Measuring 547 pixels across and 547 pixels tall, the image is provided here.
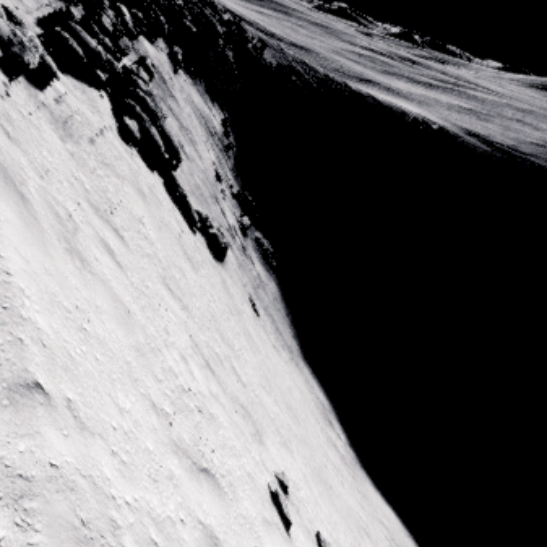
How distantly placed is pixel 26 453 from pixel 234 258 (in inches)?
608

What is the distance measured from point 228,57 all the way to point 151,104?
16625mm

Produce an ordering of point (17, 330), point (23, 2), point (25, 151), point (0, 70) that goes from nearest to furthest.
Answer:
point (17, 330) → point (25, 151) → point (0, 70) → point (23, 2)

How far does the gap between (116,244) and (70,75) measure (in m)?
5.81

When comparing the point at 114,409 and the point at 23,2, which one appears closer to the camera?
the point at 114,409

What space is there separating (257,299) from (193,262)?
21.0 feet

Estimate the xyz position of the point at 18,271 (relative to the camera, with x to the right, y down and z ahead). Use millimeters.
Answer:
(-2435, 0, 4687)

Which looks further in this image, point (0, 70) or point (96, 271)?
point (0, 70)

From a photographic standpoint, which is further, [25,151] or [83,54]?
[83,54]

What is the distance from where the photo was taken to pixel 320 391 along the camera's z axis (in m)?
22.3

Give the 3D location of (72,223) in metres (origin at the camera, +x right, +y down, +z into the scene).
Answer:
(-2.87, -0.70, 7.02)

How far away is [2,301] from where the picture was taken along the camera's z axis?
14.0ft

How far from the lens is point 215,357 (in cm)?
1101

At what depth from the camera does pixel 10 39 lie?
7971mm

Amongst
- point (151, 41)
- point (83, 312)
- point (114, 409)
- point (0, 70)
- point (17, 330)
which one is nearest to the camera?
point (17, 330)

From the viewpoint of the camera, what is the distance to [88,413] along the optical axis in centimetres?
464

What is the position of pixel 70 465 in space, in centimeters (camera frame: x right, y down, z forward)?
(-152, 140, 393)

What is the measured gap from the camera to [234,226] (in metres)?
21.1

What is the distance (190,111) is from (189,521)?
1899 cm

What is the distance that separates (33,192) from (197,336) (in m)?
5.02

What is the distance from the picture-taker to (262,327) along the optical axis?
18.5 m

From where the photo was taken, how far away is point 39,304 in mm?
4780

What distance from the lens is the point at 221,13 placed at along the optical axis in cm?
3269
